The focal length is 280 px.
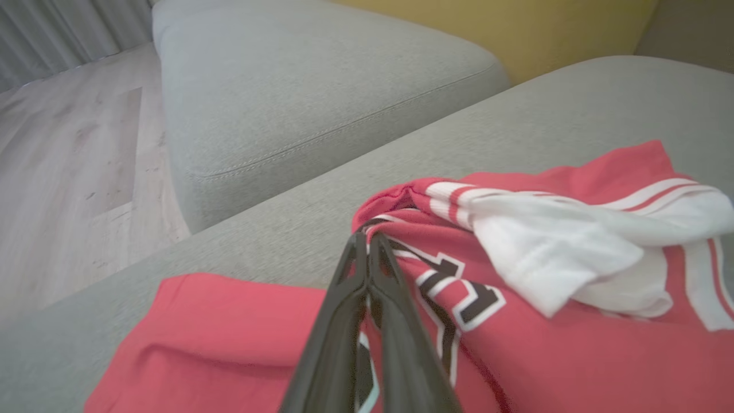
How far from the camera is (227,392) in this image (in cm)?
11.6

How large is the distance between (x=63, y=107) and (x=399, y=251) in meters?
2.504

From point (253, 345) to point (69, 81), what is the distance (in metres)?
3.150

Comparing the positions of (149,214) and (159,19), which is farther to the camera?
(159,19)

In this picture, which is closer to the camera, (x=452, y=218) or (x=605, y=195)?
(x=452, y=218)

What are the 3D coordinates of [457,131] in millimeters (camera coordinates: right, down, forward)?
(86, -83, 264)

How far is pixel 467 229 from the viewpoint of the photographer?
10.9cm

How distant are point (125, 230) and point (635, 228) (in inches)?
41.51

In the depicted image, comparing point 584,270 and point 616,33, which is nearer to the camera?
point 584,270

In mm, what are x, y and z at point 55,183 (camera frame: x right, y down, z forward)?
(-1208, -139, 1017)

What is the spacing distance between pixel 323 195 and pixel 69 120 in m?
2.078

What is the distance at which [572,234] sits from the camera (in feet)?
0.304

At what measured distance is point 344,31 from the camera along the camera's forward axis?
1.800 ft

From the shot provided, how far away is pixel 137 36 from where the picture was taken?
2.433 meters

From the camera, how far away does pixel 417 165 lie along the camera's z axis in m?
0.228

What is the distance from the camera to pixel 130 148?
1.122 metres

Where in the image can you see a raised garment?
(573, 355)

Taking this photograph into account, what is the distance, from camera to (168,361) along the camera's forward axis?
0.119 m
